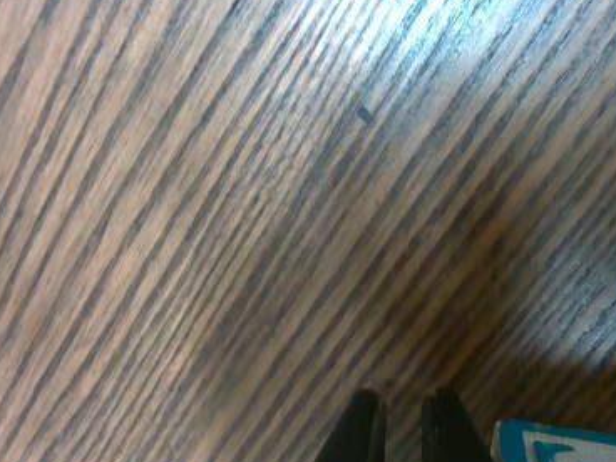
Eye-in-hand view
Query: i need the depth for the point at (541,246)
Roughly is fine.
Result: 88 mm.
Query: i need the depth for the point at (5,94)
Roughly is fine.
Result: 114 mm.
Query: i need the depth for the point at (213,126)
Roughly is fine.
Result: 102 mm.
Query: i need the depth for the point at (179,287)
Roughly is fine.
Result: 111 mm.
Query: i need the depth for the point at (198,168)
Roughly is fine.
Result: 105 mm.
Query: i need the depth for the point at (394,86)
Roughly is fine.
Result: 91 mm.
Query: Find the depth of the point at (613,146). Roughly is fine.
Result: 82 mm.
